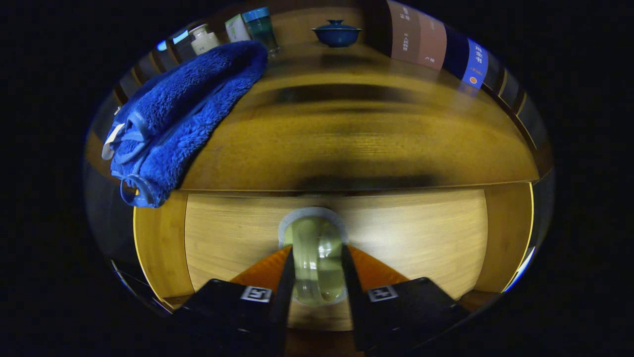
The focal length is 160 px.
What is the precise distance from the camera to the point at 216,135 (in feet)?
0.303

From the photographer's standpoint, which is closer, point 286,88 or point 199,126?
point 199,126

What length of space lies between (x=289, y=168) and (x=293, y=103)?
54 millimetres

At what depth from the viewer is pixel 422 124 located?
80 millimetres

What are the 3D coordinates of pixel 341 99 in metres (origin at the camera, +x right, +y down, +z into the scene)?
(0.013, -0.063, 0.091)

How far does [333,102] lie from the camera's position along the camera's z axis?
9.0 cm

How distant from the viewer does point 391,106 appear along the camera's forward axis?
86 mm

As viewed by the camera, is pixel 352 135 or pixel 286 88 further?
pixel 286 88

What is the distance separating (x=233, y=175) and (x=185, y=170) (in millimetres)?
49

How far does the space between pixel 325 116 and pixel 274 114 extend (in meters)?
0.033

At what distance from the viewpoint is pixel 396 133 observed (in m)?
0.079

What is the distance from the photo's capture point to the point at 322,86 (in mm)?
98

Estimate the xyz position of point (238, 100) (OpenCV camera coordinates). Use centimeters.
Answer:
(-6.7, -8.0, 10.4)

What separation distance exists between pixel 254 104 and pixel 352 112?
0.232 feet

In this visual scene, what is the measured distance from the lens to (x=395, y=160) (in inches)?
2.94

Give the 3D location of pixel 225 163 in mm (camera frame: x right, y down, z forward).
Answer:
(-56, -15, 83)

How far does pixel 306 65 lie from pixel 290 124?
10.0 centimetres

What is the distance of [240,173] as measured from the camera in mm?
81

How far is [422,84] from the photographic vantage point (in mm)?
95

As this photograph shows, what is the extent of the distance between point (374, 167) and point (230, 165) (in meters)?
0.078
